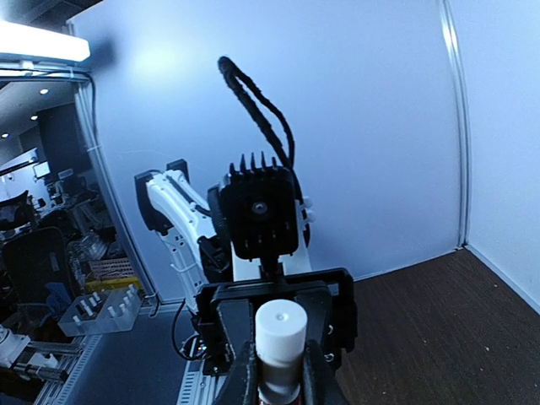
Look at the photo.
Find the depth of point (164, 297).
Roughly 32.8 inches.
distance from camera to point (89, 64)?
Roughly 23.4 inches.
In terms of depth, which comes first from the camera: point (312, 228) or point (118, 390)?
Point (118, 390).
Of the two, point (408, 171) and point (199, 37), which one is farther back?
Point (408, 171).
